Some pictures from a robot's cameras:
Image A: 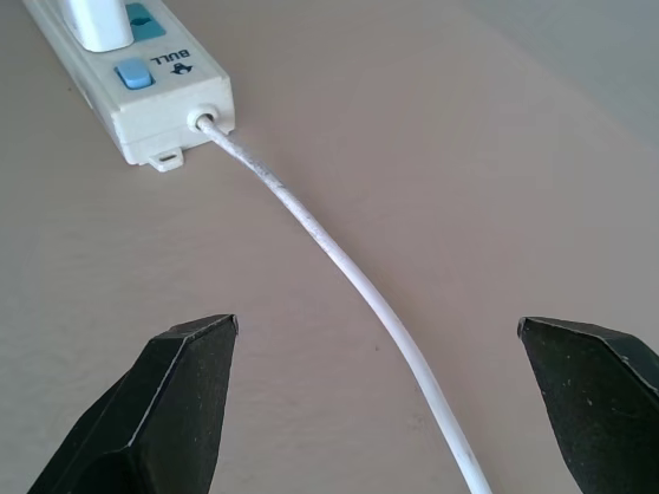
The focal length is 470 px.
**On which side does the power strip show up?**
left

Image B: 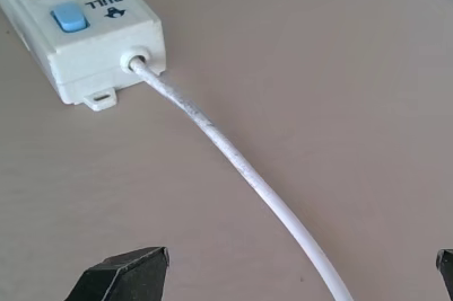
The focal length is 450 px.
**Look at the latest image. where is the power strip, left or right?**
left

